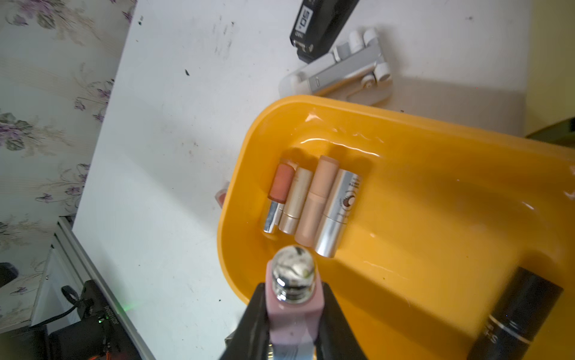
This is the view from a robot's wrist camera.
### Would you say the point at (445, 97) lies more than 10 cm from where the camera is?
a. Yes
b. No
a

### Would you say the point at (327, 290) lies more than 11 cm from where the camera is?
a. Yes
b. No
b

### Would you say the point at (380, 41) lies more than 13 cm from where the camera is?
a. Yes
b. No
a

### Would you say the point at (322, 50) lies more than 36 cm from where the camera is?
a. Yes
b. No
b

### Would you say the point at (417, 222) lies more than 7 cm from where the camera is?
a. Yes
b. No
a

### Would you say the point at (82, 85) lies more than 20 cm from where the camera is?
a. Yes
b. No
a

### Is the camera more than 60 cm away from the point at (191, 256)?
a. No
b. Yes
a

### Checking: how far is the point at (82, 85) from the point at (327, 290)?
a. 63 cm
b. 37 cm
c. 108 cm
a

